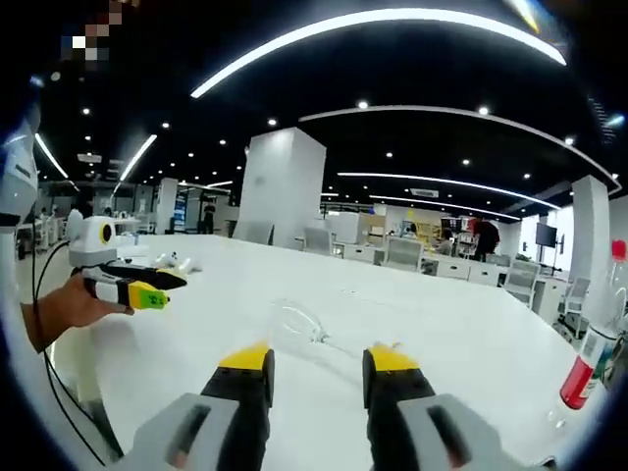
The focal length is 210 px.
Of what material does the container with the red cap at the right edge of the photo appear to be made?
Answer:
Clear plastic
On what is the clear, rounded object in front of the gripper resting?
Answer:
The clear, rounded object is resting on the white table.
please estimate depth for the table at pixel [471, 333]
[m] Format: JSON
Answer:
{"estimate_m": 0.35}
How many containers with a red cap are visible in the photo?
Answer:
There is one container with a red cap.
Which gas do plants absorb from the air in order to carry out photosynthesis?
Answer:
Plants absorb carbon dioxide from the air in order to carry out photosynthesis.
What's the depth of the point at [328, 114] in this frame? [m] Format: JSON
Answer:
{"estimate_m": 2.70}
